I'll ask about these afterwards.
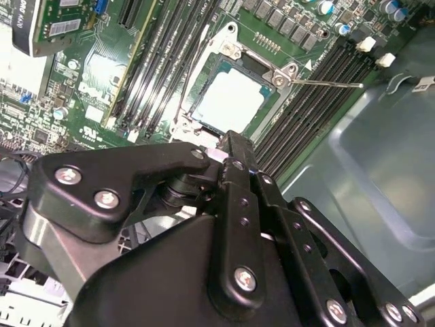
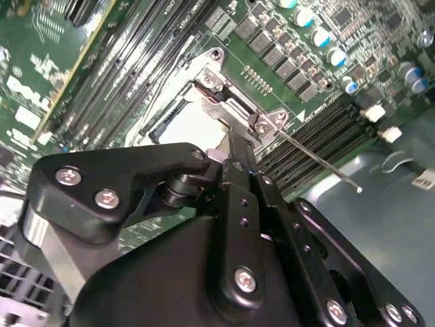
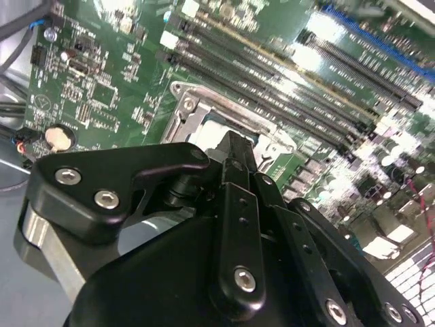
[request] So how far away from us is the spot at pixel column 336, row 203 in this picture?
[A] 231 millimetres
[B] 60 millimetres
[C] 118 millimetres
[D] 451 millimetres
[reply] A
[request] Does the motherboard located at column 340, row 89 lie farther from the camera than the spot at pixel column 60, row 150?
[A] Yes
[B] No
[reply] B
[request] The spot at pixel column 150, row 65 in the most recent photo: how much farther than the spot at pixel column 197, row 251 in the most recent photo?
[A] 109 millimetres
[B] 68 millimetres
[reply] A
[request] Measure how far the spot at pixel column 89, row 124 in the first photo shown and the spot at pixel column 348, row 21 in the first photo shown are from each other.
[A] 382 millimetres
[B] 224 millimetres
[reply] B
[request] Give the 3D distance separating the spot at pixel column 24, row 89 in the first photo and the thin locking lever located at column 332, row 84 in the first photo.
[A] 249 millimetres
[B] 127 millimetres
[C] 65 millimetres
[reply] A
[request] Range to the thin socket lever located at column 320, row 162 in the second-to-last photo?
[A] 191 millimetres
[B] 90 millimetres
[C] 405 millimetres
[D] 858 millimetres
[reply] A
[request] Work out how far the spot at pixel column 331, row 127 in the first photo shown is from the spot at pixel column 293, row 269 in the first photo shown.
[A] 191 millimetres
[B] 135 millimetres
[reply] A
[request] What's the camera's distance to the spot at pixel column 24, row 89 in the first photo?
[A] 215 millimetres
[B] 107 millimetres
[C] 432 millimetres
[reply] A
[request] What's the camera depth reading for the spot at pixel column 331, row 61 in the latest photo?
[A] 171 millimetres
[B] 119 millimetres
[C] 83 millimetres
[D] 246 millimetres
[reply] A
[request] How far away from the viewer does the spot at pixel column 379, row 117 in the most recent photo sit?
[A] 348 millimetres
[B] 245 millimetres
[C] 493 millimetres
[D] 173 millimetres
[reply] D
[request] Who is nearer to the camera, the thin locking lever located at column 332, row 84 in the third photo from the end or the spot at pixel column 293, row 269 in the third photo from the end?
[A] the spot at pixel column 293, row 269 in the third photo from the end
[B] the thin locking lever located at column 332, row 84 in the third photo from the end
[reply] A
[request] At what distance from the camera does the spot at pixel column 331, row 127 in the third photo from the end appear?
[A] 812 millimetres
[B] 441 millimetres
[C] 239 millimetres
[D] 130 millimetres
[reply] C
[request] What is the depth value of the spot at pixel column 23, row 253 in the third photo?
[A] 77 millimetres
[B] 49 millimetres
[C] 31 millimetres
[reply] A
